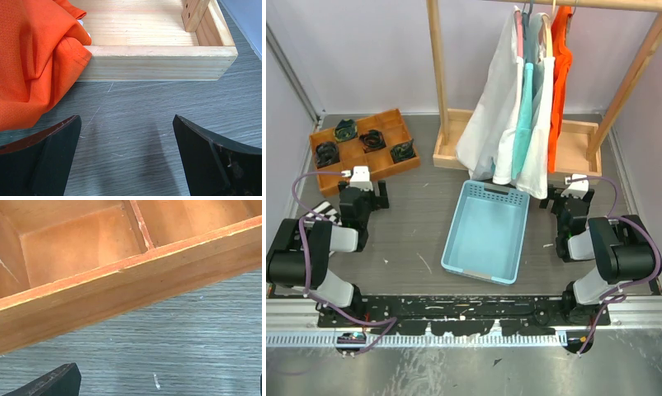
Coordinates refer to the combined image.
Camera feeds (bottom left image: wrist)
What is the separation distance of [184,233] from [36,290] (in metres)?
0.112

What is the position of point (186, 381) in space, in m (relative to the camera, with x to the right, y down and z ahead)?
(0.033, 0.050, 0.187)

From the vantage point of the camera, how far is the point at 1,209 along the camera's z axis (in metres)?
0.232

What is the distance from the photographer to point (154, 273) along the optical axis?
0.186 metres

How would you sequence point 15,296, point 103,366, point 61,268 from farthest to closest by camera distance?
point 61,268 > point 103,366 > point 15,296

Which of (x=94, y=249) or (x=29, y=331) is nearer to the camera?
(x=29, y=331)

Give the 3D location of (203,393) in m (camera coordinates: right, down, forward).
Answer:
(0.042, 0.056, 0.181)

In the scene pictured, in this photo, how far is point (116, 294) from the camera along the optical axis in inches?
7.63

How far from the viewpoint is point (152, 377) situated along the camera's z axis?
7.52 inches

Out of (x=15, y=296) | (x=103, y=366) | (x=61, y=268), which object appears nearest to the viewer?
(x=15, y=296)

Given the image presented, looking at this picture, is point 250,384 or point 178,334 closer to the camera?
point 250,384

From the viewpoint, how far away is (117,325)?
21.1 cm

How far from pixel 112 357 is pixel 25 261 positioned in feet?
0.323

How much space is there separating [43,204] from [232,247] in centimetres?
13.3

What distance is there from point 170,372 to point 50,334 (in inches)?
3.13

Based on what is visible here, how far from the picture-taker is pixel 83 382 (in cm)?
19.7

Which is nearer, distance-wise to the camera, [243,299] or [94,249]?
[243,299]

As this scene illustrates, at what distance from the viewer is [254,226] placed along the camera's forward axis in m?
0.174

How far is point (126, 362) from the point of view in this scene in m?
0.198

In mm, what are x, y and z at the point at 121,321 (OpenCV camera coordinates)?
(-6, 16, 212)

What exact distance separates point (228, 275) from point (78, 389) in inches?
4.80

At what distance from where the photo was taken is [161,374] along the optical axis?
191 mm

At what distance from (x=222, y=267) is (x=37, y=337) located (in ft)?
0.407
